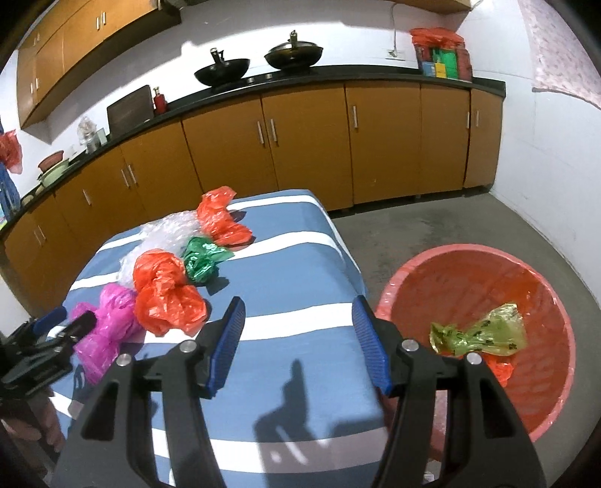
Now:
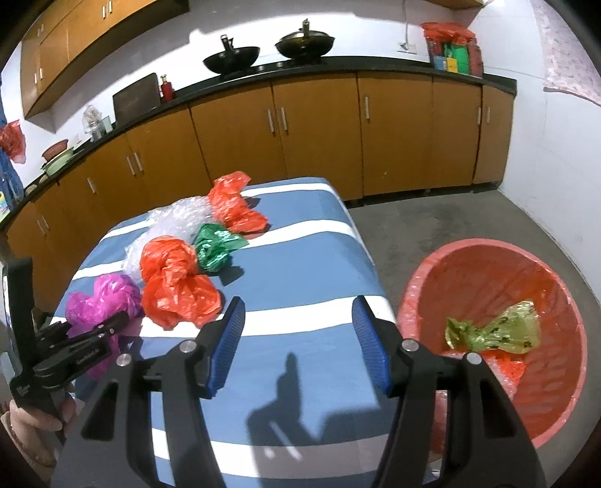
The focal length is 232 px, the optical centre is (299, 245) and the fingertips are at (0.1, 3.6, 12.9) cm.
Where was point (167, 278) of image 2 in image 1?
[158, 288]
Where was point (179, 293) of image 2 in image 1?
[168, 302]
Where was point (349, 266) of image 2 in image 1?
[326, 274]
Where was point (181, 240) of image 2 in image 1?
[170, 253]
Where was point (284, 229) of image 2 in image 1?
[268, 241]
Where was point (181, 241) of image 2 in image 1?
[170, 254]
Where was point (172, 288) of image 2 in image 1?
[162, 297]
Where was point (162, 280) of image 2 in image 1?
[153, 291]
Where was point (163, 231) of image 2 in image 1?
[155, 245]
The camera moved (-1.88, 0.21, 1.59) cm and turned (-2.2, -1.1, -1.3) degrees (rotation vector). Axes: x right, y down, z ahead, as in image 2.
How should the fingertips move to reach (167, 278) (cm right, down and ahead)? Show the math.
In image 1: (158, 288)
Lens distortion: too large to triangulate
Depth by eye ≈ 19.9 cm
Right of the camera ≈ -12.9 cm
Down from the camera ≈ 3.3 cm
Offset = (right, down, depth) − fingertips = (-12.9, 3.3, 19.9) − (0.1, 3.6, 12.9) = (-13.0, -0.3, 7.0) cm
Would the fingertips close on that exact spot? no
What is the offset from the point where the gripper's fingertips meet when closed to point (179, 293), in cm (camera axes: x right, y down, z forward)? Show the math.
In image 1: (168, 302)
Lens distortion: too large to triangulate
Depth by eye ≈ 19.8 cm
Right of the camera ≈ -11.5 cm
Down from the camera ≈ 4.7 cm
Offset = (right, down, depth) − fingertips = (-11.5, 4.7, 19.8) − (0.1, 3.6, 12.9) = (-11.6, 1.1, 6.9) cm
Would the fingertips close on that exact spot? no
